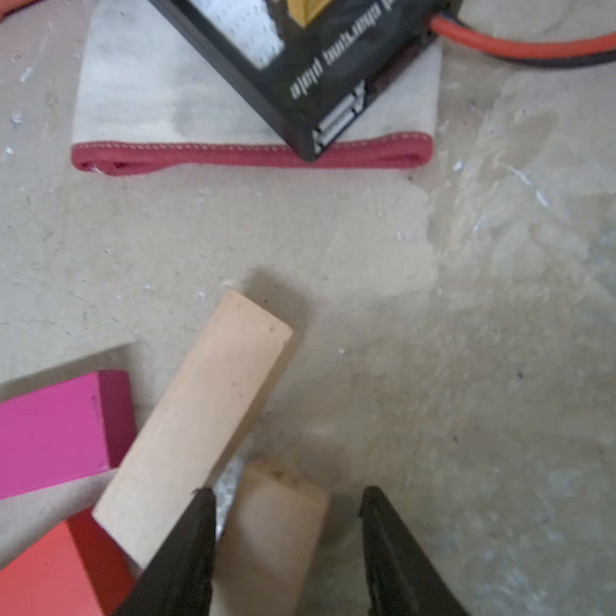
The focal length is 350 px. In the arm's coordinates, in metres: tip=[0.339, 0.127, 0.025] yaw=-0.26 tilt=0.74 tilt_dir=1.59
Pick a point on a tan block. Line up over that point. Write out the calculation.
Tan block: at (268, 534)
Spot straight below the gripper: (282, 510)
Error right in the picture ≈ -0.002 m
Error up in the picture ≈ -0.004 m
Picture right, in the arm's axes = (cos(yaw), sin(yaw)) = (cos(-0.26), sin(-0.26)) = (0.966, -0.257)
Picture up, in the arm's axes = (-sin(yaw), cos(yaw)) = (0.257, 0.966)
Move = error right × picture right + error up × picture up = -0.002 × (0.966, -0.257) + (-0.004) × (0.257, 0.966) = (-0.003, -0.003) m
Target = tip + move = (0.339, 0.127) + (-0.003, -0.003) = (0.336, 0.124) m
Length of the move = √((-0.003)² + (-0.003)²) = 0.004 m
Lined up before the move (within 0.02 m)? 0.004 < 0.02, so yes
